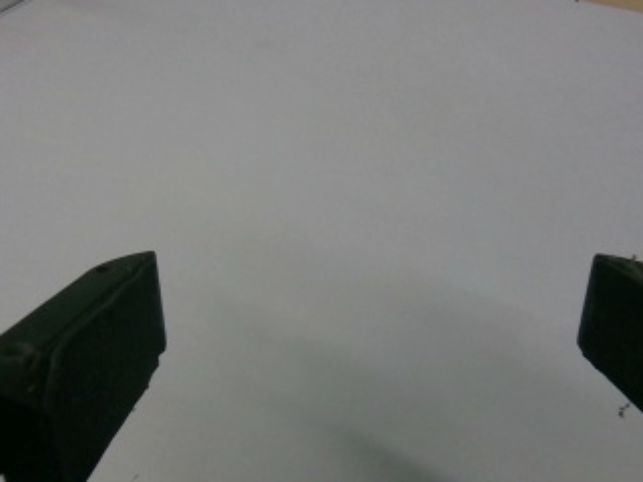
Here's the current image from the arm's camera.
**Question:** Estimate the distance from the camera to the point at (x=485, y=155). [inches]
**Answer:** 8.4

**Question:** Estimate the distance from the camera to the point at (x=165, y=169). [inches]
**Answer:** 8.4

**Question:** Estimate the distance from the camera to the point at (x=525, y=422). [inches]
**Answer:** 5.6

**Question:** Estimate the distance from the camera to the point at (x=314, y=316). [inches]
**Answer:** 6.6

